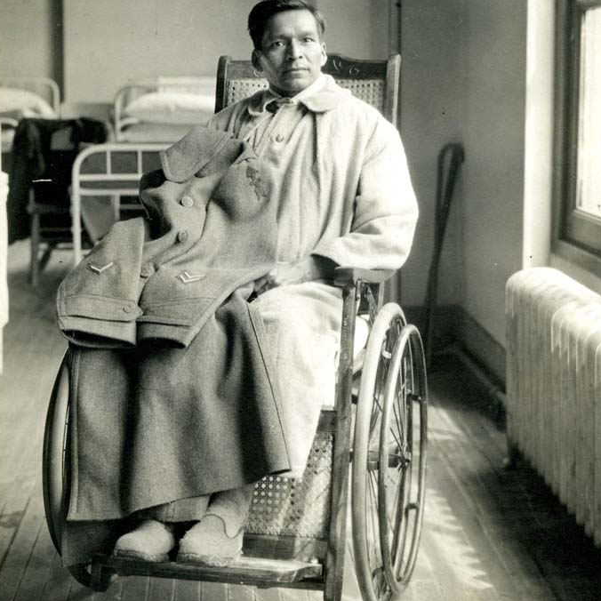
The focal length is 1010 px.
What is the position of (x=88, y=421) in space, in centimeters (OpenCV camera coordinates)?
(-42, 24, 200)

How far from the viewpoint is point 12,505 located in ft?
9.24

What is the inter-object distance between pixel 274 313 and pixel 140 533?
0.52 metres

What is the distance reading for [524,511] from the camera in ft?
9.02

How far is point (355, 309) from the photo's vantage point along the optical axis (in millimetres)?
2083

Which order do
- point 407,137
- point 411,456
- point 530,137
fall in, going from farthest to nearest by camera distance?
point 407,137, point 530,137, point 411,456

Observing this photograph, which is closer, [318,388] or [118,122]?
[318,388]

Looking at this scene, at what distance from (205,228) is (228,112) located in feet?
1.67

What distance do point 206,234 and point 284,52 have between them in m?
0.55

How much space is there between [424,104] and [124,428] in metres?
3.01

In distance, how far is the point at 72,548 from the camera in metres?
2.02

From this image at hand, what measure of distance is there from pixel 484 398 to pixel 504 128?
3.31 ft

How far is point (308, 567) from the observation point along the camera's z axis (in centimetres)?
195

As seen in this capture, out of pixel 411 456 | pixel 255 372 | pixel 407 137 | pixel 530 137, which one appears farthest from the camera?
pixel 407 137

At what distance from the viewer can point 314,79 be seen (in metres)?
2.56

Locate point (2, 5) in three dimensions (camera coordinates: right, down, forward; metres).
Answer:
(-1.96, -1.94, 6.65)

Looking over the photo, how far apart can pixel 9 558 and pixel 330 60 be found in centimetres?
157

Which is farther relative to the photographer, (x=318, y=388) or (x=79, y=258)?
(x=79, y=258)

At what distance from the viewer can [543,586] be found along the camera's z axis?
2302mm

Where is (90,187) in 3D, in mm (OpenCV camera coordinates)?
(-1026, -553, 4918)

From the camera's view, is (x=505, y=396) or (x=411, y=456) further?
(x=505, y=396)

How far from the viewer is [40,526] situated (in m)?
2.69

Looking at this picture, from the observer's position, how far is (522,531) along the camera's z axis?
2619 millimetres
